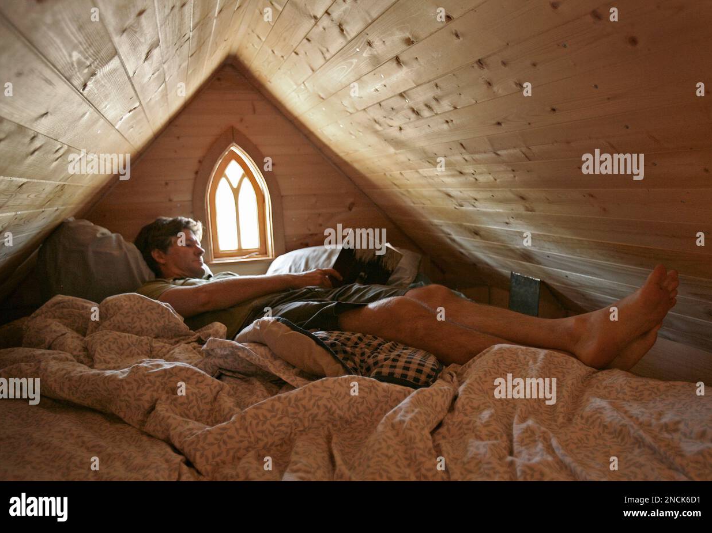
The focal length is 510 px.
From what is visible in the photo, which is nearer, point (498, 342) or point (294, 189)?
point (498, 342)

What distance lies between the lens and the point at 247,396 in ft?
4.60

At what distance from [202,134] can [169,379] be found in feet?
7.36

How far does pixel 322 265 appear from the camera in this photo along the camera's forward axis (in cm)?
285

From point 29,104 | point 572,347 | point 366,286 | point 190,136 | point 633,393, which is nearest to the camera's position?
point 29,104

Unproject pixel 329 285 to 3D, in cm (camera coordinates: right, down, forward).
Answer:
(-13, 9, 247)

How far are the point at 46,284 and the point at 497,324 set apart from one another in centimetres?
198

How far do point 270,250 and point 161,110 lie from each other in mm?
1318

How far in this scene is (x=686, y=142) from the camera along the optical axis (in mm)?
1200

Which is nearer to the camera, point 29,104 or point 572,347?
point 29,104

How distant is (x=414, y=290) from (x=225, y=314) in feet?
2.72

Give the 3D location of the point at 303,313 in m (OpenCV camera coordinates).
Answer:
(-0.20, 0.18, 1.93)

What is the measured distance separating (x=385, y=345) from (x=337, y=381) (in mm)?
449

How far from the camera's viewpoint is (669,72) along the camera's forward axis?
3.36 feet

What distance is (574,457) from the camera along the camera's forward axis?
3.40ft

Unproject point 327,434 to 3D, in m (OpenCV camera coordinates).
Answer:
(-0.07, 0.38, 1.16)

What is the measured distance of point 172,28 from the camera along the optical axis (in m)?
1.34

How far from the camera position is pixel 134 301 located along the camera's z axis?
5.94ft

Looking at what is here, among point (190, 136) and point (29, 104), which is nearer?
point (29, 104)

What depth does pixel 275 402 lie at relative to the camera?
119 cm

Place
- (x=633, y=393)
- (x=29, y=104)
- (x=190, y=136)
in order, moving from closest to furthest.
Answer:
(x=29, y=104) < (x=633, y=393) < (x=190, y=136)

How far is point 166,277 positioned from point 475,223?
159cm

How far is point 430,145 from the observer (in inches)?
82.4
